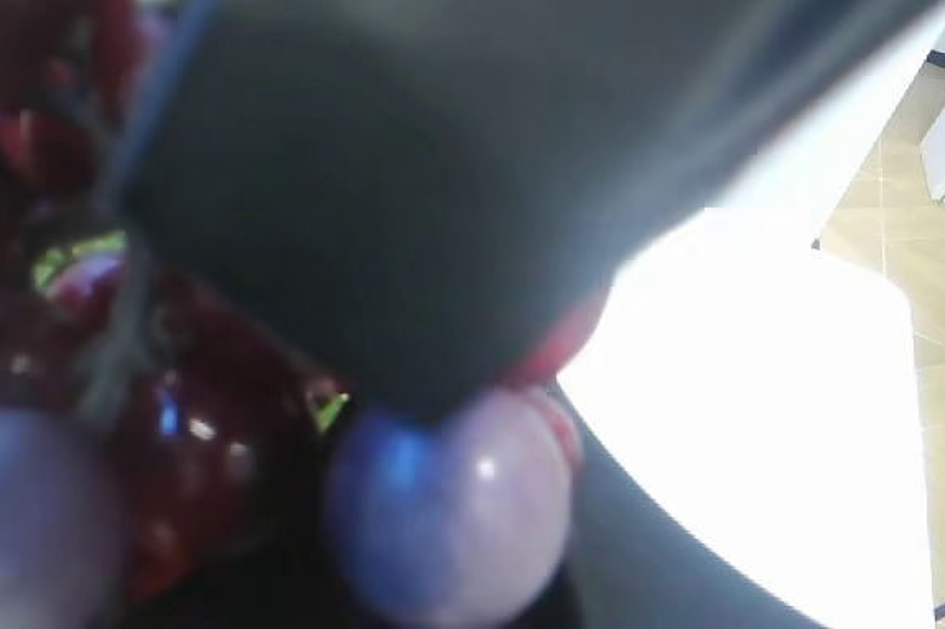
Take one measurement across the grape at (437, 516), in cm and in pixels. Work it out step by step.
Physical span ≈ 2.1 cm
Edge pixels: (330, 533), (571, 496)
Span in pixels = √((571 − 330)² + (533 − 496)²) = 244 px
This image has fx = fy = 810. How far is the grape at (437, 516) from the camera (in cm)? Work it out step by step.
Depth = focal length × physical span ÷ span in pixels = 810 × 2.1 ÷ 244 = 7.0 cm
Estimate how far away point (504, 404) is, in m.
0.073
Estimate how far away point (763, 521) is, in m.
0.459
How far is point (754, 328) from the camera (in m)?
0.599
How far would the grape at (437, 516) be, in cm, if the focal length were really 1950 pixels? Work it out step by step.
Depth = focal length × physical span ÷ span in pixels = 1950 × 2.1 ÷ 244 = 16.8 cm
